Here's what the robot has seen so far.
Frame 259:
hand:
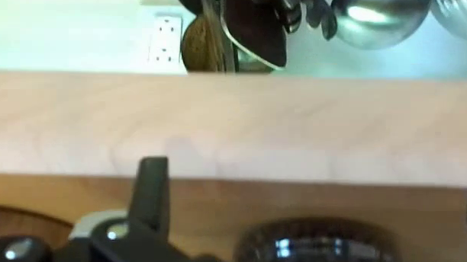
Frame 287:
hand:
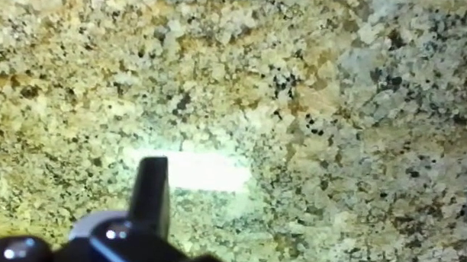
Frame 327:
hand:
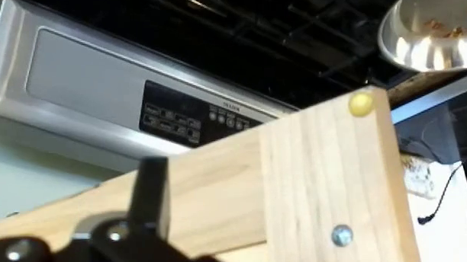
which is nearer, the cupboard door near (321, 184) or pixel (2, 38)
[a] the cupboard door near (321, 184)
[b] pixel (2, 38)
[a] the cupboard door near (321, 184)
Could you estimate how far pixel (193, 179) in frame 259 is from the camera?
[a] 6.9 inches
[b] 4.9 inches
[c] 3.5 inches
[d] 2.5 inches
[a] 6.9 inches
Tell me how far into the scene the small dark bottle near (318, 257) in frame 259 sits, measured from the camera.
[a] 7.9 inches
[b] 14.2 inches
[a] 7.9 inches
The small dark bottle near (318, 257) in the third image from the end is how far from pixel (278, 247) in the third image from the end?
0.6 inches
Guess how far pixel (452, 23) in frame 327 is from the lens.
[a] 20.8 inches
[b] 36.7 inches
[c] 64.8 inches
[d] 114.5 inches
[b] 36.7 inches
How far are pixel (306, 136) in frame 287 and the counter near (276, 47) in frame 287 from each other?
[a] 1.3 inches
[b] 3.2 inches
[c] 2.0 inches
[b] 3.2 inches
